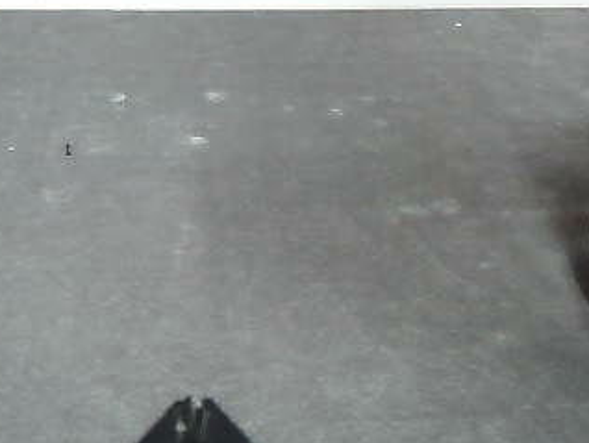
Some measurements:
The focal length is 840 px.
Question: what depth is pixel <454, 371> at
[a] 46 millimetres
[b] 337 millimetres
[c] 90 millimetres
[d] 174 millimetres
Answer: b

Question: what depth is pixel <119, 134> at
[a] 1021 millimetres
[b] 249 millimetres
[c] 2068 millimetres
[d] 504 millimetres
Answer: d

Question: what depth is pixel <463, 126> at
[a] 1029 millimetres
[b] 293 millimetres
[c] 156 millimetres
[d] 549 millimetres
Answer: d

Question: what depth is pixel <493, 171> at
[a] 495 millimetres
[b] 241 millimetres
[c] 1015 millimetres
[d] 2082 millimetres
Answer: a

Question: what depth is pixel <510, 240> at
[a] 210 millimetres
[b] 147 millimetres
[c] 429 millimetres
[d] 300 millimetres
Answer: c

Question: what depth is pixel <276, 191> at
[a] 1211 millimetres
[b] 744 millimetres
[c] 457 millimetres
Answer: c

